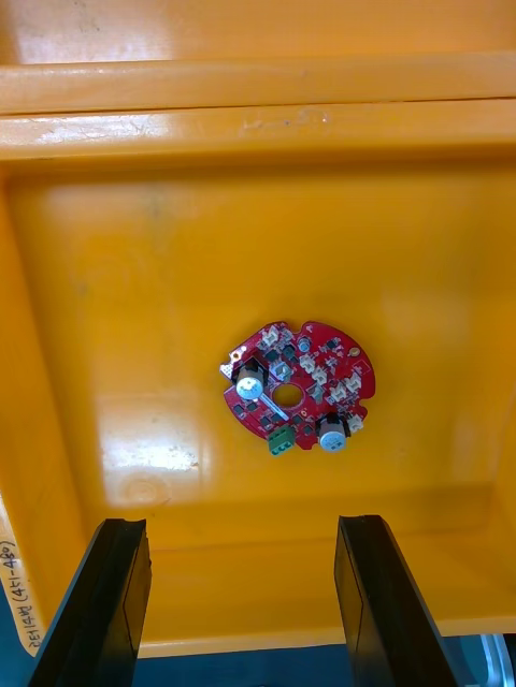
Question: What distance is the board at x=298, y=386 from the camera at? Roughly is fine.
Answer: roughly 258 mm

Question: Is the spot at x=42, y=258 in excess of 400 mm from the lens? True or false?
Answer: false

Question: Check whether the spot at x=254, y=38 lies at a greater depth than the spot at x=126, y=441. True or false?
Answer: false

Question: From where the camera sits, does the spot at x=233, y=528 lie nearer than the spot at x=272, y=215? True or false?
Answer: false

